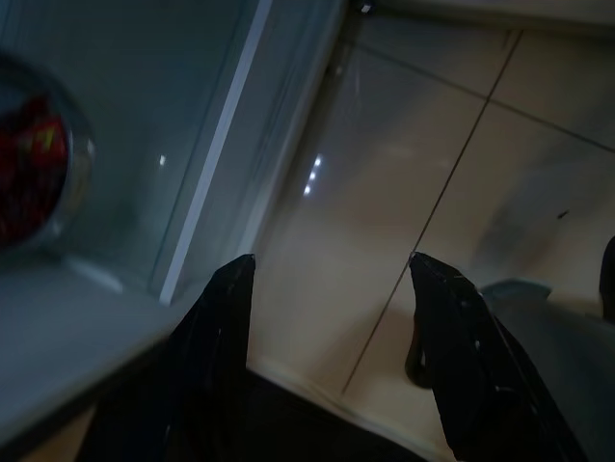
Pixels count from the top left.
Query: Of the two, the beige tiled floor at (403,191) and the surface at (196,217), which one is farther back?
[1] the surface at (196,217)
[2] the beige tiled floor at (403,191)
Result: [2] the beige tiled floor at (403,191)
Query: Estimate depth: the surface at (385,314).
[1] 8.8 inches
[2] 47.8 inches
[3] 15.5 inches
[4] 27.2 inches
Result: [4] 27.2 inches
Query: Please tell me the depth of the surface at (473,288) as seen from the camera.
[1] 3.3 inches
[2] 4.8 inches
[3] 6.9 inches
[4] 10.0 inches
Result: [1] 3.3 inches
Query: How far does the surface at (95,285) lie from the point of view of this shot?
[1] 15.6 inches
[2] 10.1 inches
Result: [1] 15.6 inches
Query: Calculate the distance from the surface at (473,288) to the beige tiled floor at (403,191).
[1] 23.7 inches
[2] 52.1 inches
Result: [1] 23.7 inches
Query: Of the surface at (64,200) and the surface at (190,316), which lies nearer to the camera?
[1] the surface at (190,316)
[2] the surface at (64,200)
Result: [1] the surface at (190,316)
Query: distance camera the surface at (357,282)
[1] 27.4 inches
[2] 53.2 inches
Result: [1] 27.4 inches
